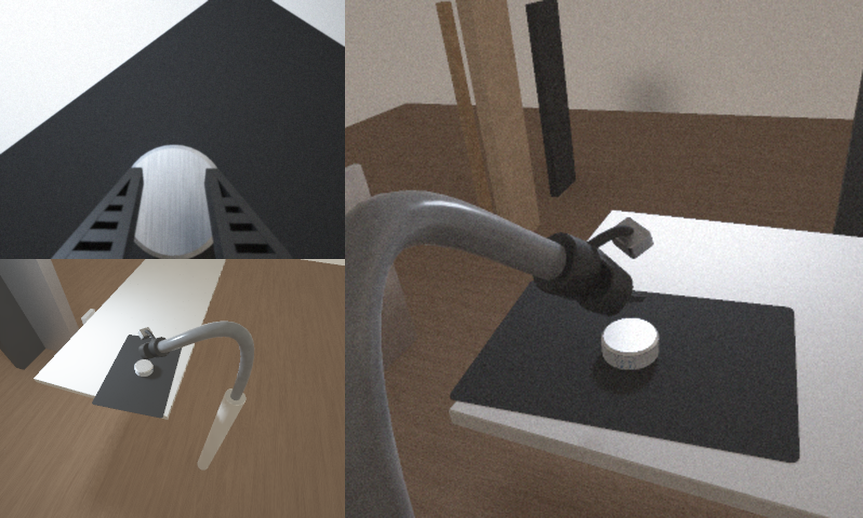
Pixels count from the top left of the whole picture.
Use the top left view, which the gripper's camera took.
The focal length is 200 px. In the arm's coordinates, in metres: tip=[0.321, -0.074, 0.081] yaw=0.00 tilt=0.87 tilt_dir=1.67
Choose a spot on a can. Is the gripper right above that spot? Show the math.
Can: pixel (173, 203)
Going straight down, the gripper lands at: (186, 186)
Error right in the picture ~ -0.009 m
Error up in the picture ~ -0.012 m
Picture right, in the arm's axes = (cos(yaw), sin(yaw)) = (cos(0.00), sin(0.00)) = (1.000, 0.000)
Picture up, in the arm's axes = (-sin(yaw), cos(yaw)) = (0.000, 1.000)
Move = error right * picture right + error up * picture up = -0.009 * (1.000, 0.000) + (-0.012) * (0.000, 1.000) = (-0.009, -0.012) m
New position = tip + move = (0.321, -0.074) + (-0.009, -0.012) = (0.312, -0.086) m
Distance to move = sqrt((-0.009)**2 + (-0.012)**2) = 0.015 m
Lined up (within 0.02 m)? 0.015 < 0.02, so yes
